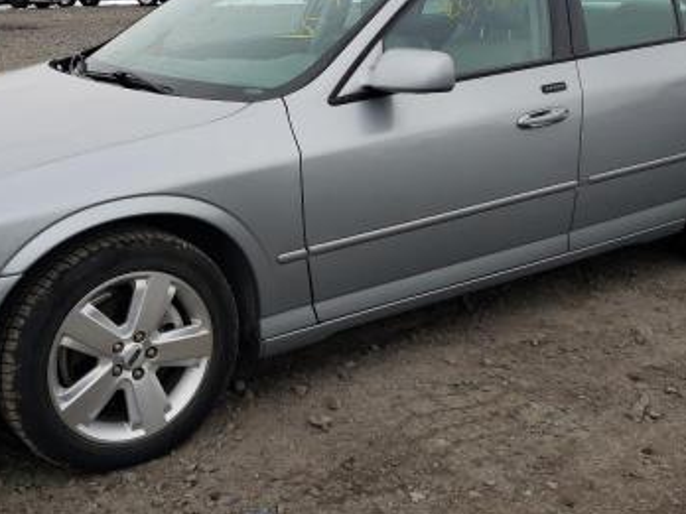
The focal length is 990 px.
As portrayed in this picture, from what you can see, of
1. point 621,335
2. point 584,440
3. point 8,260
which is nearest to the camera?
point 8,260

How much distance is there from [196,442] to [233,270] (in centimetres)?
55

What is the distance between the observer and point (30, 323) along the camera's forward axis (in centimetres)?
261

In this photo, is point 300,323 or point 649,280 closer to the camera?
point 300,323

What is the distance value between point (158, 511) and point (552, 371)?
5.00 ft

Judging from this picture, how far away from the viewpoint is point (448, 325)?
3.93m

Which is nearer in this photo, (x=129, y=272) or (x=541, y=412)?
(x=129, y=272)

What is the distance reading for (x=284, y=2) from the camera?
11.9ft

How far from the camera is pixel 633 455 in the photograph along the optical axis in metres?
3.01

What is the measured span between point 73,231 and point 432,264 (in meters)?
1.32

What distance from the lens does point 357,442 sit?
3094 millimetres

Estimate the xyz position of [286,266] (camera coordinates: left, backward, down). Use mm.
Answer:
(175, -3079, 30)

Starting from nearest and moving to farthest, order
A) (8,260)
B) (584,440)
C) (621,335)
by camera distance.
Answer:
(8,260), (584,440), (621,335)

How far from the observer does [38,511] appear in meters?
2.74

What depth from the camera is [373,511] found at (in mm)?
2736

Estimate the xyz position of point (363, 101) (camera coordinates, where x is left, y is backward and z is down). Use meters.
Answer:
(-0.07, -3.15, -0.50)

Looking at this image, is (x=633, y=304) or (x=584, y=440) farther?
(x=633, y=304)

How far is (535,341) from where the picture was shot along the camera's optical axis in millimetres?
3796

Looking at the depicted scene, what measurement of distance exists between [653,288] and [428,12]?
1701 mm

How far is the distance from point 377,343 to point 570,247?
2.78 ft

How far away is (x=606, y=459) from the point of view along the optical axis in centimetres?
299

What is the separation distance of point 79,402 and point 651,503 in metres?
1.60

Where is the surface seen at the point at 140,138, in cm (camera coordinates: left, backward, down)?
(59, -284, -34)
